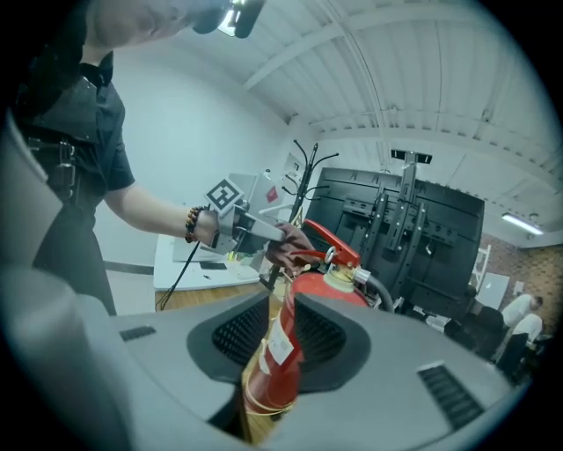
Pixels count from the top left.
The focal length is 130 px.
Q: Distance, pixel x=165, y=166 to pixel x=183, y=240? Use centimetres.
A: 109.6 centimetres
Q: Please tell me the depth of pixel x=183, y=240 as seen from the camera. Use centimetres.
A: 65.2 centimetres
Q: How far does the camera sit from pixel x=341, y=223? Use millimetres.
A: 860 millimetres
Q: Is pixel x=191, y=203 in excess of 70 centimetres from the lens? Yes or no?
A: Yes
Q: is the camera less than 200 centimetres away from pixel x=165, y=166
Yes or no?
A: Yes
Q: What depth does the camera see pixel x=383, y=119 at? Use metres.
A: 1.261 metres
